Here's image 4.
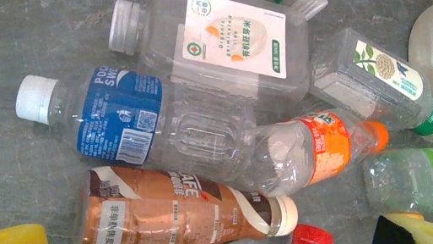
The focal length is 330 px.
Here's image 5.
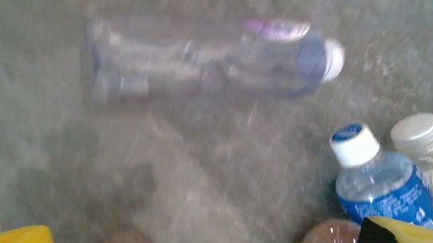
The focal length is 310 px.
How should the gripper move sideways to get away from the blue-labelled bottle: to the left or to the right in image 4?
Right
